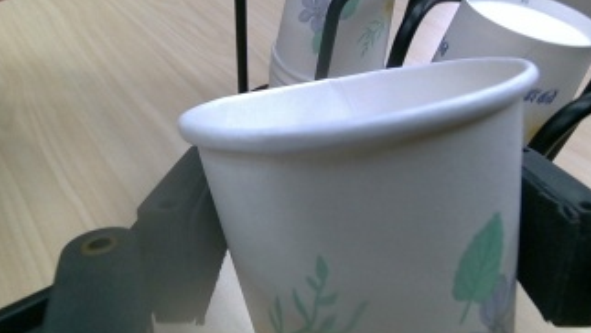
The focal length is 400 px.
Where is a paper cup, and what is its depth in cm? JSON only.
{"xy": [509, 22], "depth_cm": 14.1}
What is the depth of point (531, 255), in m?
0.08
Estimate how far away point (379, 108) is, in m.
0.10
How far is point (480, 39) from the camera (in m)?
0.14
